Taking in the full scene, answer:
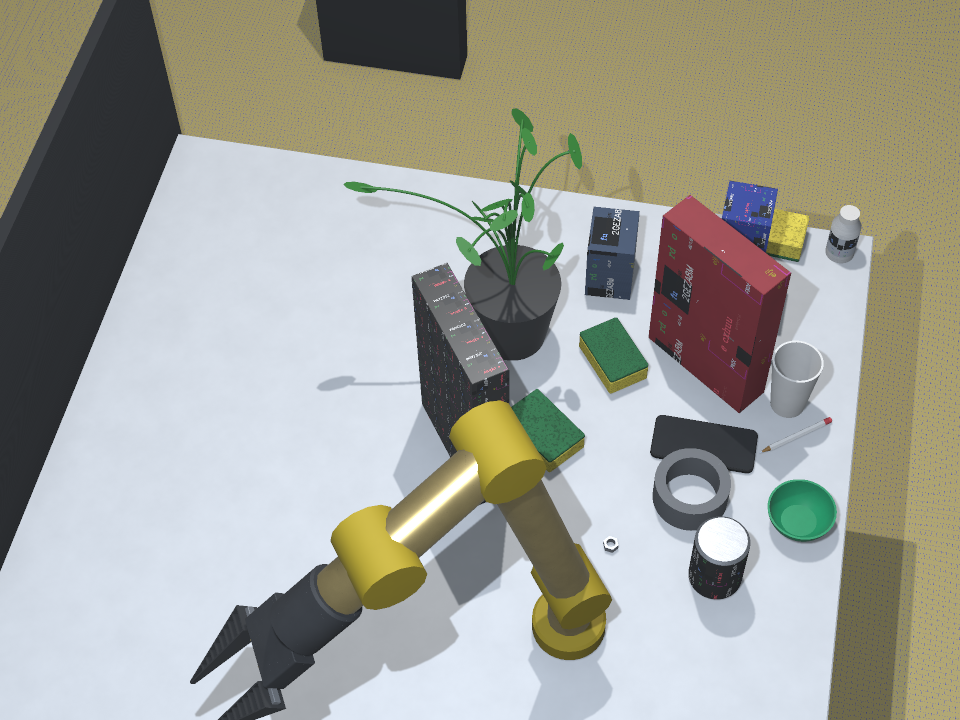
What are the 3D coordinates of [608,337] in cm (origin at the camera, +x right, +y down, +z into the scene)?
(19.3, -3.4, 250.6)

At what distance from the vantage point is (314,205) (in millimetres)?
2706

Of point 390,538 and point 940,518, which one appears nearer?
point 390,538

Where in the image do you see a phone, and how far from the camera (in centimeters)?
(707,439), 243.6 centimeters

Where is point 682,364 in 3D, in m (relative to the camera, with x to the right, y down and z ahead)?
(0.305, 0.007, 2.514)

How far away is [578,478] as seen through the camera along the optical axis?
2412 mm

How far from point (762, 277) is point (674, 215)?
0.508 ft

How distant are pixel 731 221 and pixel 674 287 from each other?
0.131 m

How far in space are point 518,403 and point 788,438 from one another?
1.300 ft

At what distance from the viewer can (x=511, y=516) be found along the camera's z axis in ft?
6.226

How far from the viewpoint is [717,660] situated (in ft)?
7.383

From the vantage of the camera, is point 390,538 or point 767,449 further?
point 767,449

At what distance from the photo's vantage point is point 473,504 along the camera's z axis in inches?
70.26

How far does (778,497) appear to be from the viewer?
93.17 inches

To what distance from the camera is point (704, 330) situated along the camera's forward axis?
2.403 meters

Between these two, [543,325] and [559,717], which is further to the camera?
[543,325]

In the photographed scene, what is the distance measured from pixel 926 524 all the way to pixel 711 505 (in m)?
1.091

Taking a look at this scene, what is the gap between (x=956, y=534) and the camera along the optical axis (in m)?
3.251
